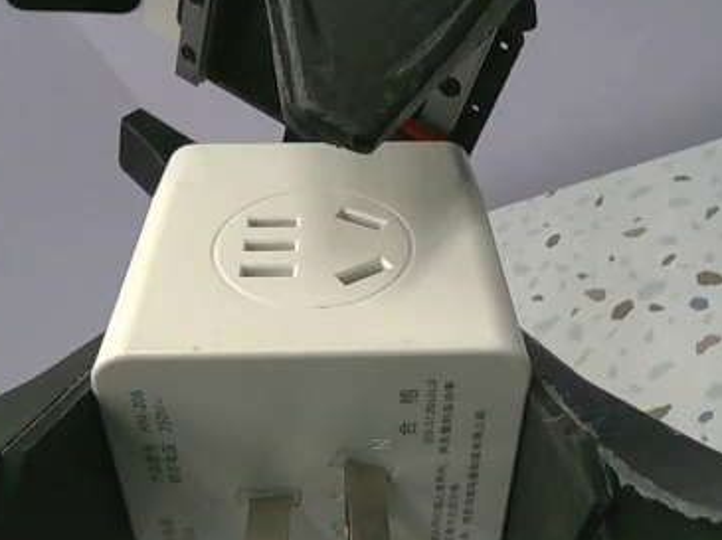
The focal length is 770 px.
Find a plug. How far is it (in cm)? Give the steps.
Pixel: (309, 374)
Edge pixels: (95, 393), (525, 387)
Span in the image = √((525 − 95)² + (393 − 387)²) = 430 px
True span ≈ 5.8 cm
Distance from the camera = focal length × true span / span in the image = 770 × 5.8 / 430 = 10.4 cm
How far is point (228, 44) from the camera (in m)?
0.229
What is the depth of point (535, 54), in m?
0.736
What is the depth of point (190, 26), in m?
0.225
